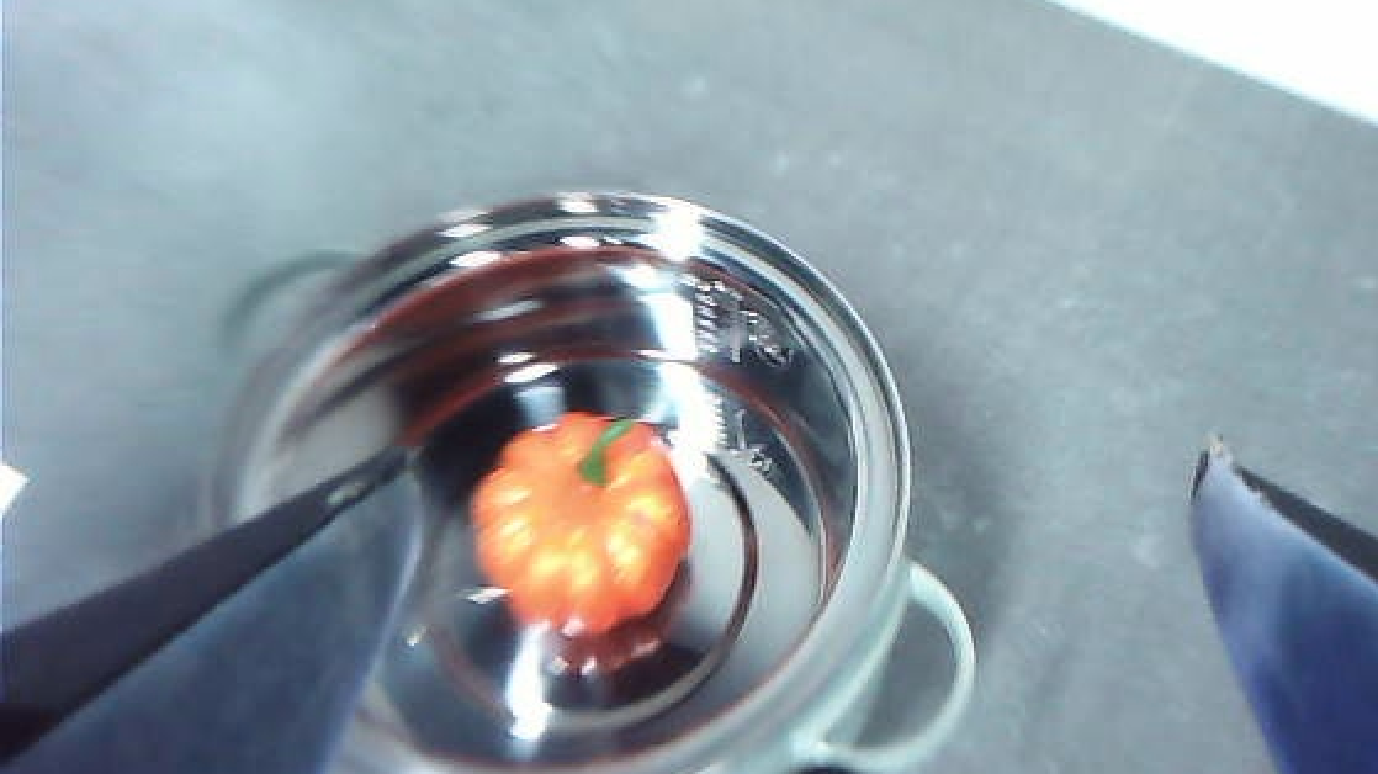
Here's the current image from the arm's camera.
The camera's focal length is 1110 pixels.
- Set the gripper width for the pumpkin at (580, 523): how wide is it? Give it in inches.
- Roughly 3.0 inches.
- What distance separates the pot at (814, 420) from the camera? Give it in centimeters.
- Depth: 43.9 centimeters.
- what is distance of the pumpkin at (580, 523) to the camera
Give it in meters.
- Close to 0.399 meters.
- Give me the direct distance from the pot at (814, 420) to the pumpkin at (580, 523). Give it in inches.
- My estimate is 3.9 inches.
